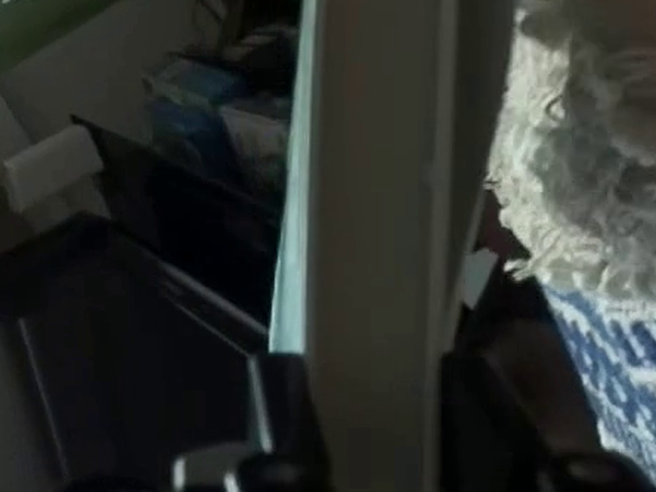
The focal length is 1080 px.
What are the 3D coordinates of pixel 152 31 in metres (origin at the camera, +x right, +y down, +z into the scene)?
(-0.351, -0.428, 2.159)

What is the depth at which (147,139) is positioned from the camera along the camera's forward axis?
215.3 cm

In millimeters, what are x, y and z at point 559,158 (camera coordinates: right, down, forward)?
(68, -26, 343)

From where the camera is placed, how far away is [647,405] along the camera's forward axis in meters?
0.418

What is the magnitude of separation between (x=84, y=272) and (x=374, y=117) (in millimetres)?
1909

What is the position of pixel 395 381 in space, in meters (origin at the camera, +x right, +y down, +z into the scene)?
(0.010, 0.020, 0.164)

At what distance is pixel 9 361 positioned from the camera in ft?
6.777

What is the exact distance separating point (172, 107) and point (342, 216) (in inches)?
73.49

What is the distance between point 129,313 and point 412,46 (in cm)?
189.0

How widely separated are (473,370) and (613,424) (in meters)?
0.335

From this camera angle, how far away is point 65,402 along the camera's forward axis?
83.73 inches

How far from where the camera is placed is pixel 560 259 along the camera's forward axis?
1.272 feet

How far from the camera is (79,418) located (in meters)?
2.135

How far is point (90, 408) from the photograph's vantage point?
83.69 inches

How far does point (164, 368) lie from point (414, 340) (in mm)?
1859

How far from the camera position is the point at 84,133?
6.544ft

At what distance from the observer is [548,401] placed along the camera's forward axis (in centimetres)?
167.6
